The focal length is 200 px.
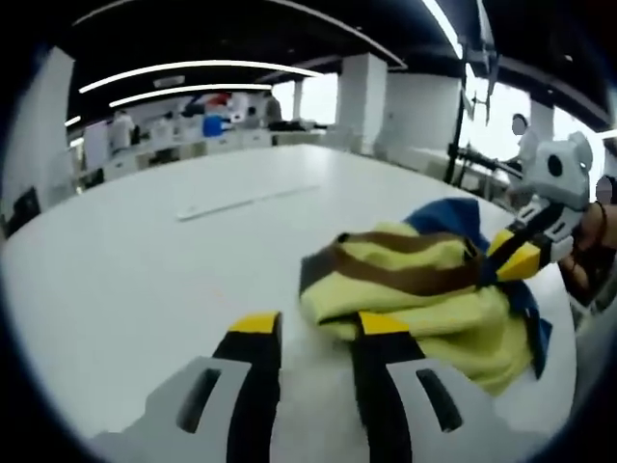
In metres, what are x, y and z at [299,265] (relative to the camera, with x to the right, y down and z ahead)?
(-0.017, 0.039, 0.201)

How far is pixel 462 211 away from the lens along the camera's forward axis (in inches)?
6.60

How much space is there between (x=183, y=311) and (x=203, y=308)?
1.9 cm

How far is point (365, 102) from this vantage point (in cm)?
345.8

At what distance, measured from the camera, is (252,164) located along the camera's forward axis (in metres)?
0.596

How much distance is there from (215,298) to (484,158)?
0.855m

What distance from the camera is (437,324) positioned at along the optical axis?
0.100 meters

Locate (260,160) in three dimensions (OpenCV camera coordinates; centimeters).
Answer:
(-18.6, -22.2, 64.9)

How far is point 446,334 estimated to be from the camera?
0.327 ft

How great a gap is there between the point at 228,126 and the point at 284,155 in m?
5.029

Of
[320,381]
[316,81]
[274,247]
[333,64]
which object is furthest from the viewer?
[316,81]

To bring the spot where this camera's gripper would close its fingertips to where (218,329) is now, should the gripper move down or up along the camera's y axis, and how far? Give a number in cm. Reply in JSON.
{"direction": "down", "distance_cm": 2.5}

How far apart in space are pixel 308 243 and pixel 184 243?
154mm

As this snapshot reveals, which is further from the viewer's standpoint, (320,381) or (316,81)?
(316,81)

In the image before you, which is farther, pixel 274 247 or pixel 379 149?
pixel 379 149

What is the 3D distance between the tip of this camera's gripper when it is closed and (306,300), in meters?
0.011

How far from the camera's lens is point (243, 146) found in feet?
6.757

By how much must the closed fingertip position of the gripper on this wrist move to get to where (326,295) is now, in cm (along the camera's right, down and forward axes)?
(0.9, -0.6, 0.4)

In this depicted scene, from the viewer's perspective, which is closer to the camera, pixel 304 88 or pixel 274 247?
pixel 274 247

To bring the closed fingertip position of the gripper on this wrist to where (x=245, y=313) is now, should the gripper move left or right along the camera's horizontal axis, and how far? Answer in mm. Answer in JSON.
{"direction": "left", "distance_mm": 53}

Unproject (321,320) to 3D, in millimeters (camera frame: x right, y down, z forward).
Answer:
(3, 55, 112)

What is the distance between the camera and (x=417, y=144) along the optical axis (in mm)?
3858

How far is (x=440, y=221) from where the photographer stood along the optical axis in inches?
6.63

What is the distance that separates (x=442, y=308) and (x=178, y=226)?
31.8cm

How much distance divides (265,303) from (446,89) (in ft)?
16.352

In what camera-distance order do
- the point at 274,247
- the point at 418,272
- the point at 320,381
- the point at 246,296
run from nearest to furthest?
the point at 320,381 < the point at 418,272 < the point at 246,296 < the point at 274,247

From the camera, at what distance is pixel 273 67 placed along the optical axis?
3.941 meters
